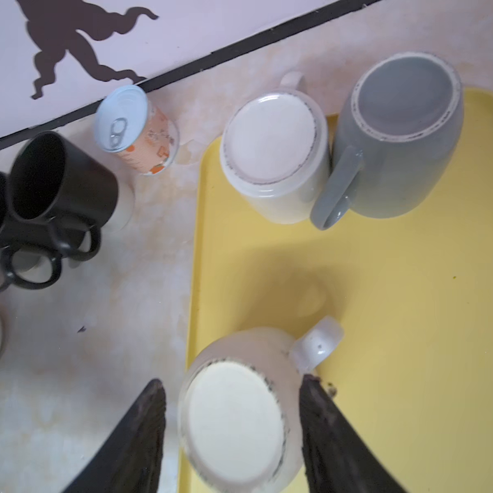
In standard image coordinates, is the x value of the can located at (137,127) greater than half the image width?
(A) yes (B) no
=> B
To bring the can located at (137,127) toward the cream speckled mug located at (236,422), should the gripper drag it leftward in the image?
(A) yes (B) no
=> B
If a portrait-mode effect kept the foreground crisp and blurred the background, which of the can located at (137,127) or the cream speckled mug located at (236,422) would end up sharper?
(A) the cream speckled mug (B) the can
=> A
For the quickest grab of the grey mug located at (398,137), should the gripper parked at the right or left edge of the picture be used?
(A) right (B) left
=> A
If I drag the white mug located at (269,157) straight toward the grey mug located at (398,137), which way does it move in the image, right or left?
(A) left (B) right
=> B
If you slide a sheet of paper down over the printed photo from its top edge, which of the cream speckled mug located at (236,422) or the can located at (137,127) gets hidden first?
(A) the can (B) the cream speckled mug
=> A
